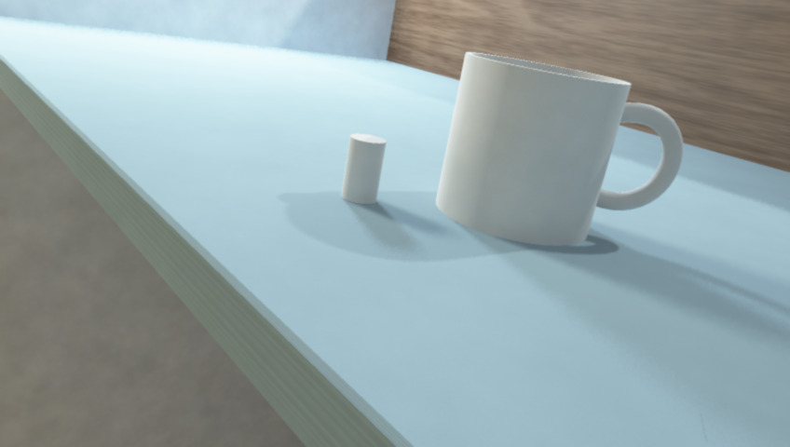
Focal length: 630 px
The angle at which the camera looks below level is 19 degrees.
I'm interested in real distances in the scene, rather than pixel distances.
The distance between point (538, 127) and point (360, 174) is 3.5 inches.
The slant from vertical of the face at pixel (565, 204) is 0 degrees.
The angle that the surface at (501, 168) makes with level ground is 90 degrees.
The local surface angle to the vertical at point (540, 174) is 0 degrees.
